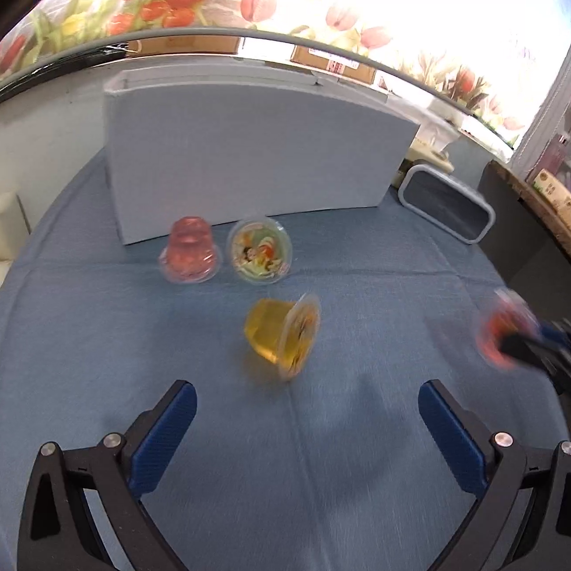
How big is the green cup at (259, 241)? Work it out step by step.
Physical size ≈ 4.4 cm
Edges: (259, 219), (259, 282)
Size in the image = 282 − 219 = 63 px
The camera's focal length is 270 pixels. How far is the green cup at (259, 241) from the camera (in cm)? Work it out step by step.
Depth = focal length × physical size ÷ size in the image = 270 × 4.4 ÷ 63 = 18.9 cm
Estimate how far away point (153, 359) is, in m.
0.132
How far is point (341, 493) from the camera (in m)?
0.117
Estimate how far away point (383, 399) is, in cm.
15.9
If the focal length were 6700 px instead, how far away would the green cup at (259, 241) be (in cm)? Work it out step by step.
Depth = focal length × physical size ÷ size in the image = 6700 × 4.4 ÷ 63 = 467.9 cm
